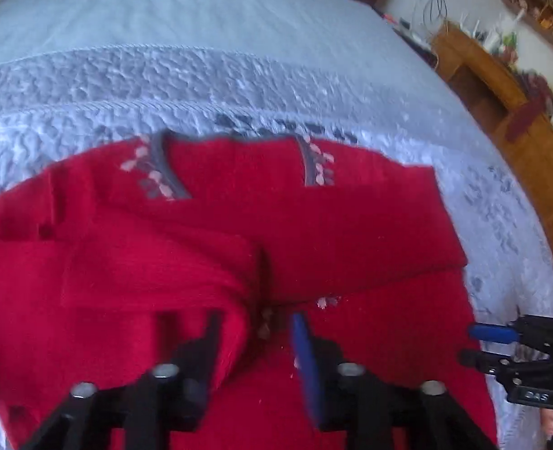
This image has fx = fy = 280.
Pixel 39,268: less than 100 millimetres from camera? Format: JSON

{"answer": false}

Estimate, in the real 3D scene, the distance from pixel 394,351 to pixel 169,414. [mm] Format: JSON

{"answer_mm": 229}

Depth estimate for pixel 221,128, please. [mm] Format: JSON

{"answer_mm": 313}

How far from the camera would you say pixel 394,351 is? [mm] Format: JSON

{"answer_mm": 229}

So how far away from us is pixel 169,414 in this picture? [mm] Format: JSON

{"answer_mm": 63}

Work out which of pixel 142,22 and pixel 226,176 is closer to the camera. Format: JSON

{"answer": "pixel 226,176"}

How far is pixel 307,21 from where the picture was taken? [mm] Format: JSON

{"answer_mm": 620}

